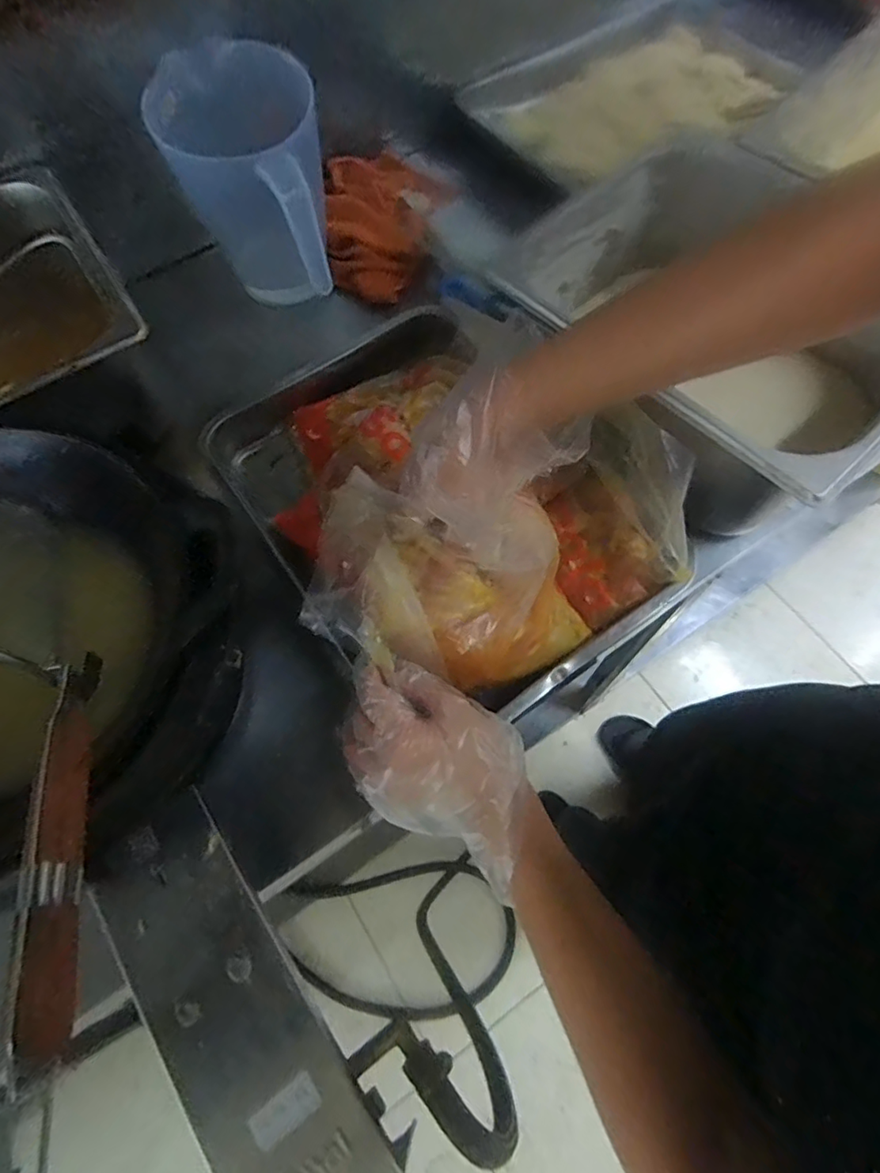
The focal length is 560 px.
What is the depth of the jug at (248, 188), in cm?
56.3
